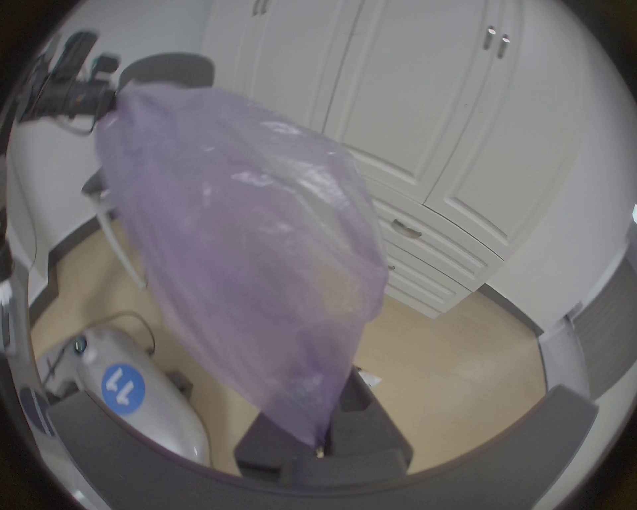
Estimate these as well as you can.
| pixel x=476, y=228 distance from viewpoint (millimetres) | 443 |
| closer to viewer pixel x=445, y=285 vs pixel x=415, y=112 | pixel x=415, y=112 |
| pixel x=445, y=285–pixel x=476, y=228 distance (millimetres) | 267 |
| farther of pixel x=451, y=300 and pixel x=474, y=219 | pixel x=451, y=300 |
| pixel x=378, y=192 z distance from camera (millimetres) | 543 |
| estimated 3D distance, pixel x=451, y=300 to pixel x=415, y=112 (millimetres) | 723 |
